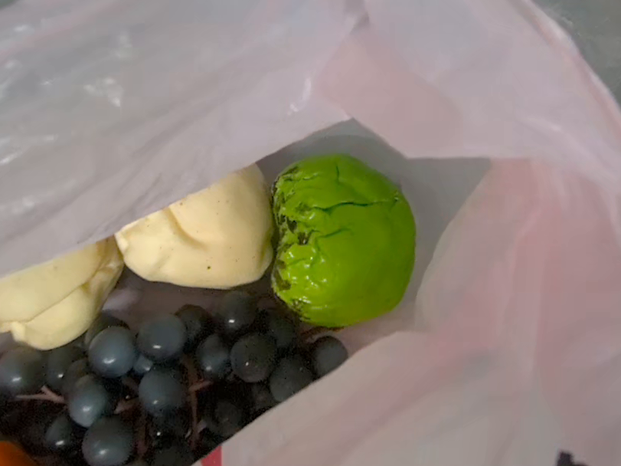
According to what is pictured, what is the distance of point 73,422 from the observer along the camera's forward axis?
8.77 inches

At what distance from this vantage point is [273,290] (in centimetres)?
22.4

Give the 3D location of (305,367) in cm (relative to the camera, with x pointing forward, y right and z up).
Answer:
(22.3, 0.0, -5.3)

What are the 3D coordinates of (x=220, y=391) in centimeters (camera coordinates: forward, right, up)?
(22.2, -3.6, -6.1)

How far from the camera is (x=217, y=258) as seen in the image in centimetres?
21.9

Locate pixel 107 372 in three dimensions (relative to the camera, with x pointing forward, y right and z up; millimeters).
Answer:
(212, -78, -50)

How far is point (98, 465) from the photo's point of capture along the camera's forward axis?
0.199 m

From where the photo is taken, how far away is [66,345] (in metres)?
0.230

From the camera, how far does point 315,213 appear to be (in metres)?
0.215

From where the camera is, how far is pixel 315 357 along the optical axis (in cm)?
22.8

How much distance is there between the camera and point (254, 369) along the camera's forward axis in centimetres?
21.6

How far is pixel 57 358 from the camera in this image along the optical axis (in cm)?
22.8
